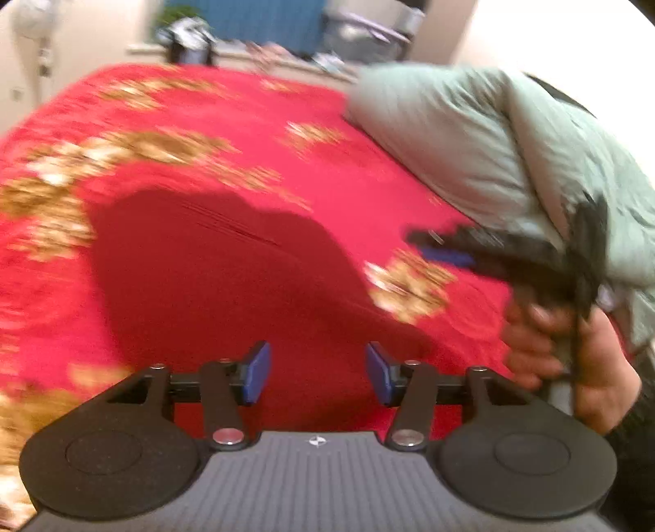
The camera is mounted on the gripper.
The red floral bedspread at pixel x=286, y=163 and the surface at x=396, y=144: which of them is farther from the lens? surface at x=396, y=144
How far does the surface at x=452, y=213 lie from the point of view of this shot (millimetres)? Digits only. 743
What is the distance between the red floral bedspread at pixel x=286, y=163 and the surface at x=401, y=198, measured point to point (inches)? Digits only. 10.8
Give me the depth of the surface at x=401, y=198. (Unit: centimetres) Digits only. 68.1
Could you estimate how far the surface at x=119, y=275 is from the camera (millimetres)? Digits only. 288
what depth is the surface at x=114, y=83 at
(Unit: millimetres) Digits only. 759
